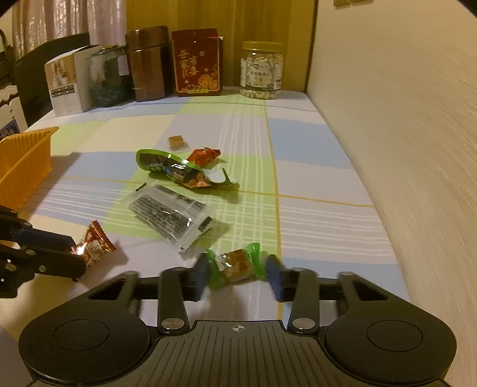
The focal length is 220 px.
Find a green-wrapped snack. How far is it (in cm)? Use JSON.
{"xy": [182, 171], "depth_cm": 22.4}
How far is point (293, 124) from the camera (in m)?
0.374
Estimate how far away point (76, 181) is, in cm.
24.9
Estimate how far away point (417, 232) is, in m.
0.151
